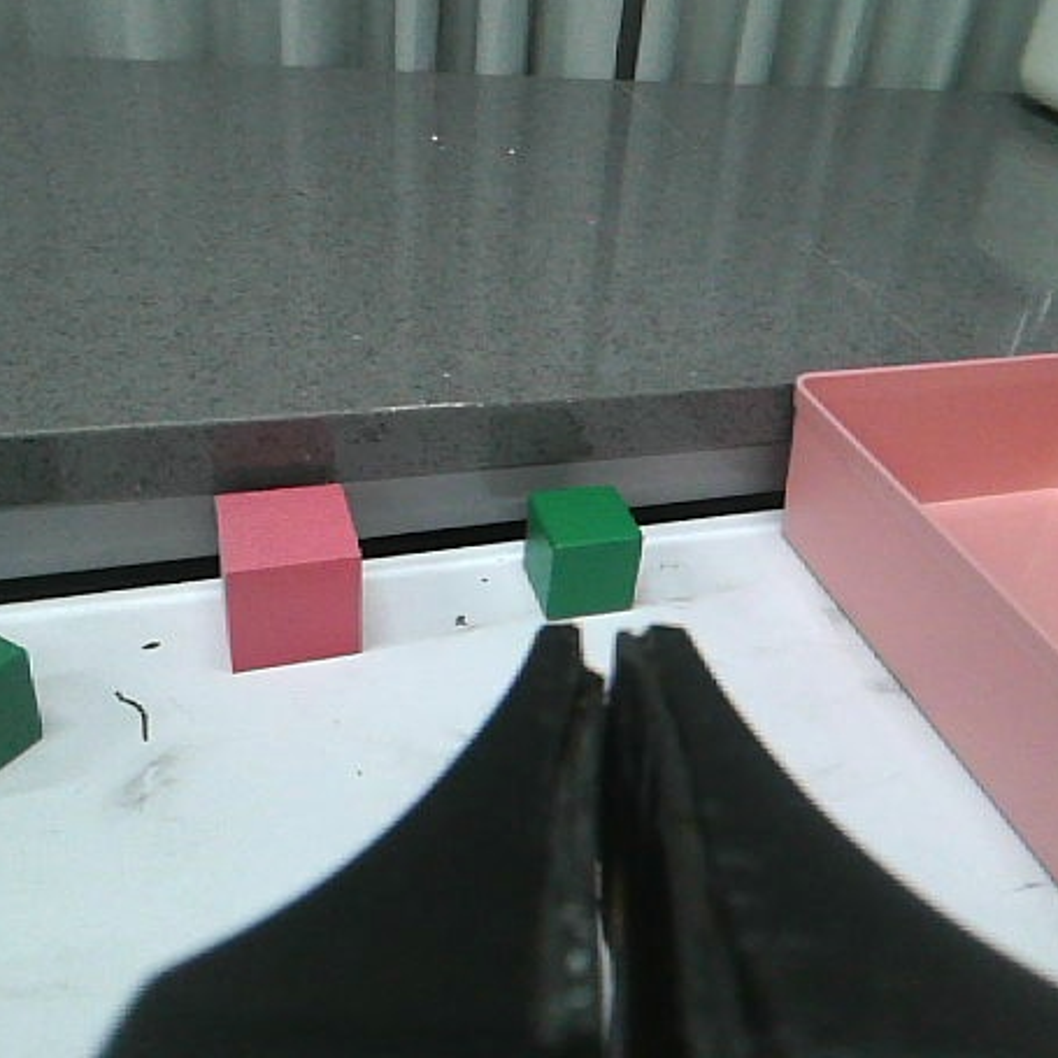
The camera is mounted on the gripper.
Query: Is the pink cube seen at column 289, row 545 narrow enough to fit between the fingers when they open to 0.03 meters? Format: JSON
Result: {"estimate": false}
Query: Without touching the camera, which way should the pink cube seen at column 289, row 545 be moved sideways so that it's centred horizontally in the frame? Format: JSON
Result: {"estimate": "right"}
